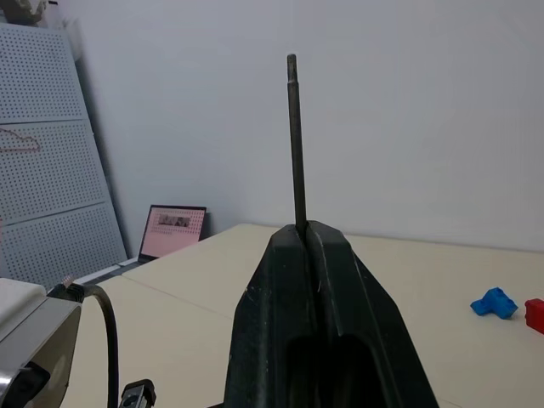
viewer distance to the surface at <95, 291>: 18.3 cm
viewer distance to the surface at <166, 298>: 58.1 cm
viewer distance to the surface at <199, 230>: 102.2 cm
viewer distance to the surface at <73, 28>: 122.9 cm
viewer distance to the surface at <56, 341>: 10.8 cm
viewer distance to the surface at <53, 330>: 10.5 cm
